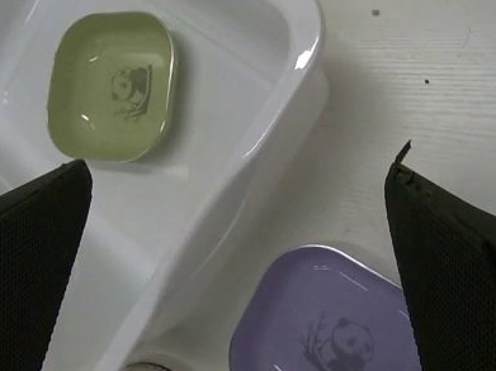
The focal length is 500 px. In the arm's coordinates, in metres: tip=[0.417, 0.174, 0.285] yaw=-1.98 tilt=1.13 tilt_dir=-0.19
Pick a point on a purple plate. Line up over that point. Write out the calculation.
Purple plate: at (324, 343)
Going straight down, the gripper lands at: (390, 199)
Gap right in the picture ≈ -0.056 m
Gap up in the picture ≈ -0.114 m
Picture right, in the arm's axes = (cos(yaw), sin(yaw)) = (cos(-1.98), sin(-1.98)) = (-0.398, -0.917)
Picture up, in the arm's axes = (-sin(yaw), cos(yaw)) = (0.917, -0.398)
Move = gap right × picture right + gap up × picture up = -0.056 × (-0.398, -0.917) + (-0.114) × (0.917, -0.398) = (-0.082, 0.097) m
Goal = tip + move = (0.417, 0.174) + (-0.082, 0.097) = (0.335, 0.271) m
Length of the move = √((-0.082)² + 0.097²) = 0.127 m
Lined up already (within 0.02 m)? 0.127 ≥ 0.02, so no
